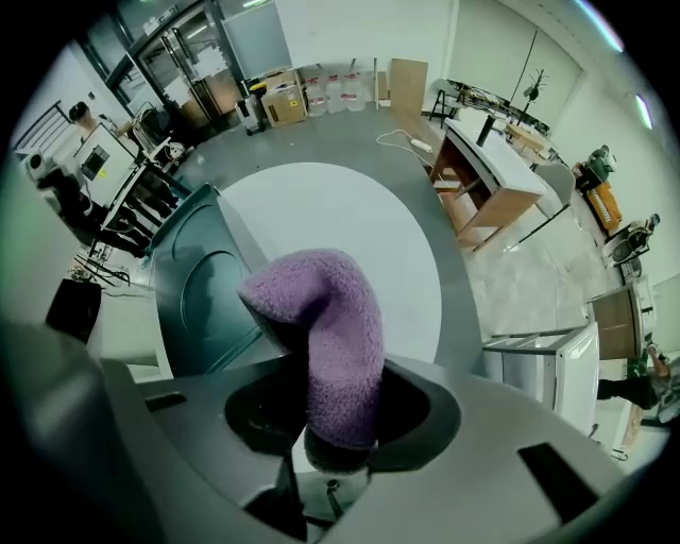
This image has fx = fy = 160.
sensor-to-box at (198,276) distance	0.129 meters
the spot at (407,145) distance to camera	1.270 meters
3D distance between the table at (362,213) and the box at (198,276)	0.213 meters
the spot at (201,324) distance to camera	0.112 meters
